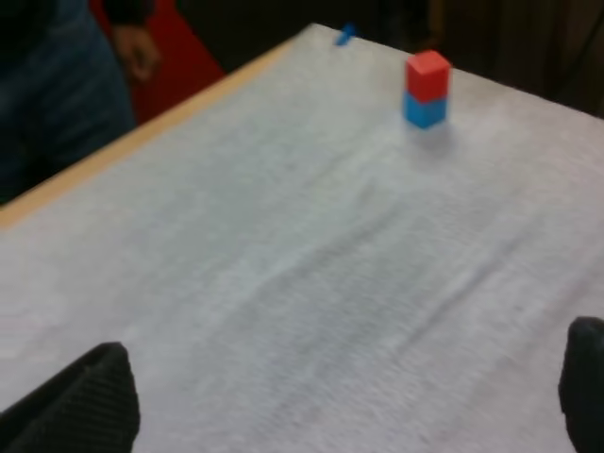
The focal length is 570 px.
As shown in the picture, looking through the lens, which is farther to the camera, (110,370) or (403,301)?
(403,301)

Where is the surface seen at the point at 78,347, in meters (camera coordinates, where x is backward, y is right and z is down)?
(-0.531, -0.216, 0.102)

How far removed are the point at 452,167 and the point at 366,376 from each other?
11.30 inches

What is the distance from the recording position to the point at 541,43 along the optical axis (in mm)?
1741

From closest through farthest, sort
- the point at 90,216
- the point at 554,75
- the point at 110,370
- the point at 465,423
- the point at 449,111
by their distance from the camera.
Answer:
the point at 110,370 → the point at 465,423 → the point at 90,216 → the point at 449,111 → the point at 554,75

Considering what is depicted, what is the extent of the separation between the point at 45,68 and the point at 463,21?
1.515m

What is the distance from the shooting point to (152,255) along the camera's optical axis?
1.991ft

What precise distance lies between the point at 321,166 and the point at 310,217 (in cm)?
8.9

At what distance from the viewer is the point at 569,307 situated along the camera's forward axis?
50.2 cm

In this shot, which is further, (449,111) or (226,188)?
(449,111)

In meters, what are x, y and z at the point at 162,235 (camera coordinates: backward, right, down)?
(-0.627, -0.164, -0.001)

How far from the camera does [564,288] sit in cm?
51.6

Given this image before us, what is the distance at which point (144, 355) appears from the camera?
517 mm

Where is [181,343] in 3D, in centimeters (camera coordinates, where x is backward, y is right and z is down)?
(-52.1, -11.9, 9.7)

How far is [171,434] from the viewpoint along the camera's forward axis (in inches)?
18.11

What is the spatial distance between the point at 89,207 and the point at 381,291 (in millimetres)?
364

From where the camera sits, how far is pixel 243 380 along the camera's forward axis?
0.486 m

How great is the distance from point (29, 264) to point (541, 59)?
1.629 metres

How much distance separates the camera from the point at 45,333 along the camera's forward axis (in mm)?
548

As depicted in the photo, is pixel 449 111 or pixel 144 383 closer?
pixel 144 383

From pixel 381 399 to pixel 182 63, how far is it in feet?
2.910

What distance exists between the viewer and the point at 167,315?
21.52 inches

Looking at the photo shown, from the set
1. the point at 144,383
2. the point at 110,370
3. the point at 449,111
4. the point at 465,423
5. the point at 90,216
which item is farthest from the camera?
the point at 449,111
